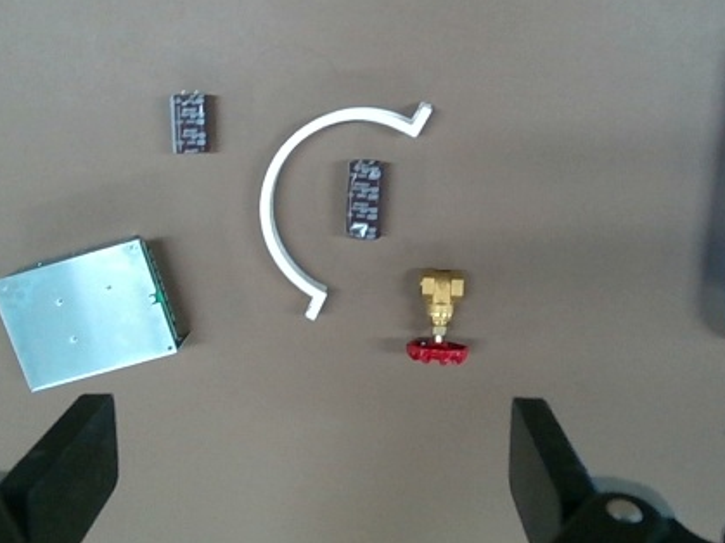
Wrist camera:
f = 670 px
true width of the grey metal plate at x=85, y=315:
134 mm
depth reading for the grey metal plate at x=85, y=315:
539 mm
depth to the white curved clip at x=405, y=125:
527 mm
